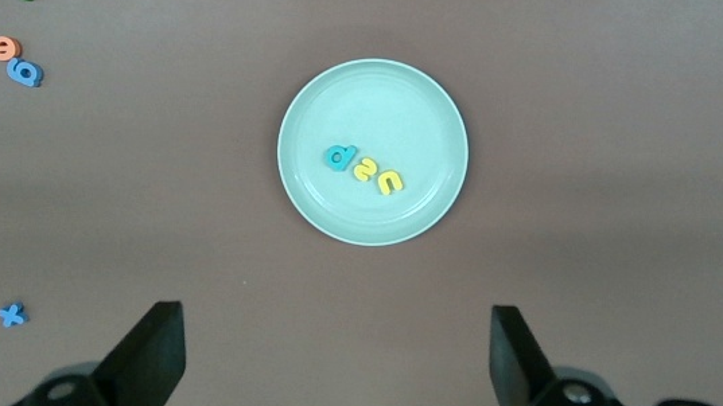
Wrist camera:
Within 20mm, is the end effector aimed at the blue plate seen at [383, 108]? (yes/no)
Answer:
no
From the tips of the fingers, how far forward along the approach axis is the blue plate seen at [383, 108]?
Answer:
approx. 398mm
